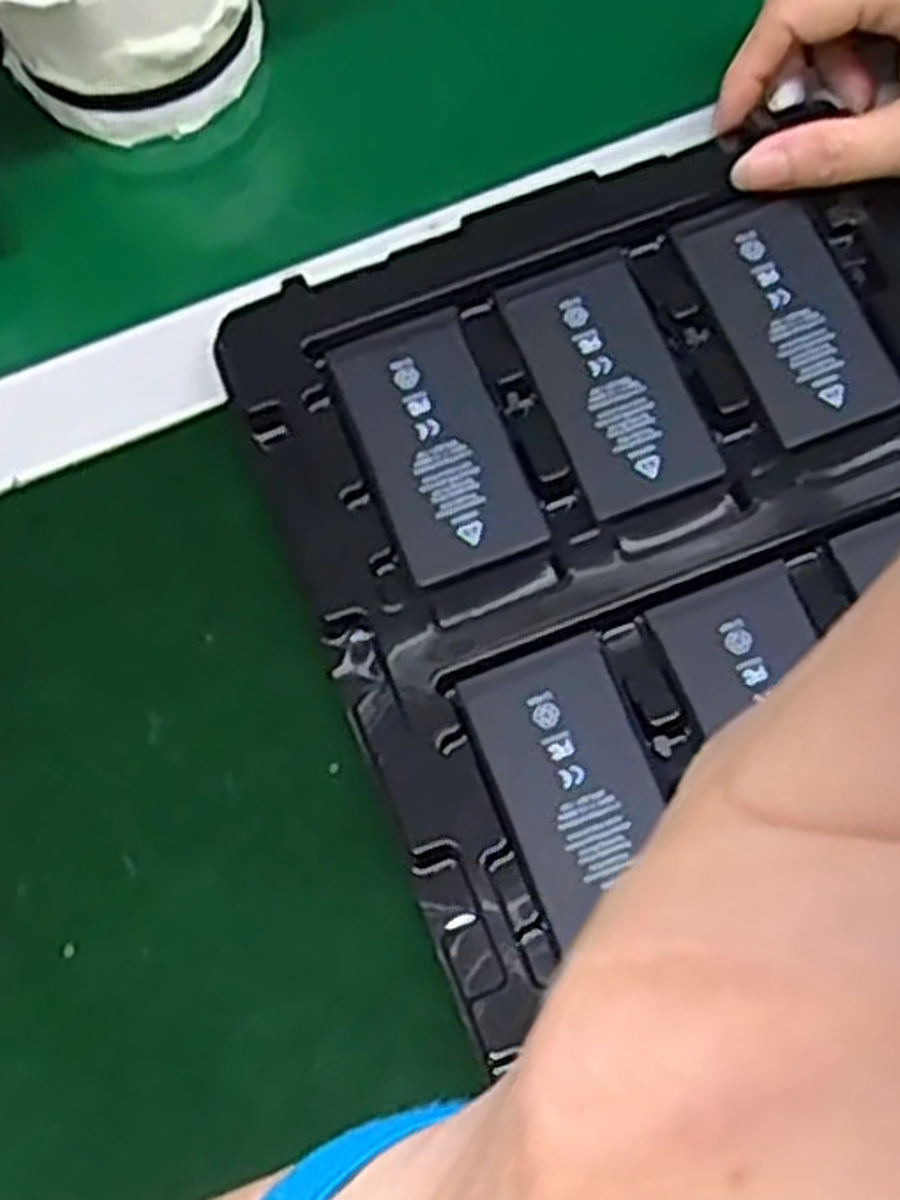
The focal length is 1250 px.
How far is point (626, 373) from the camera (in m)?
0.381
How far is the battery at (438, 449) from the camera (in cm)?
38.0
